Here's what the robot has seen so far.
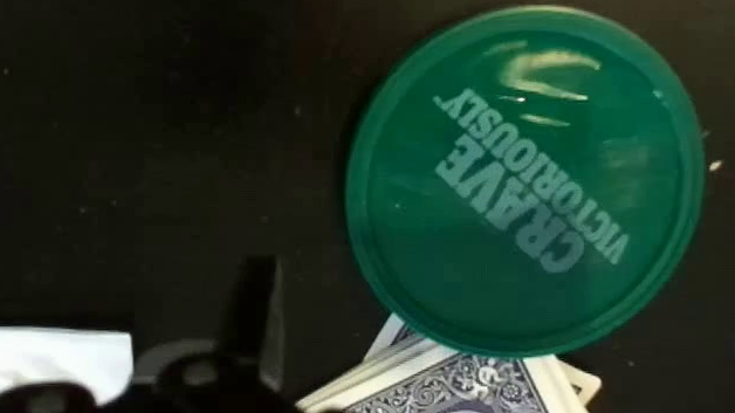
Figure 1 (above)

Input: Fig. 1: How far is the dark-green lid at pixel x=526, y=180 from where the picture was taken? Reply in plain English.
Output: Roughly 0.206 m from the viewpoint.
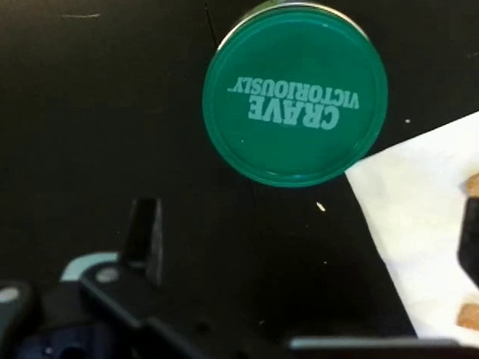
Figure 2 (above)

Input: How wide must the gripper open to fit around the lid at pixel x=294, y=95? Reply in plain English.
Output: Roughly 0.089 m.
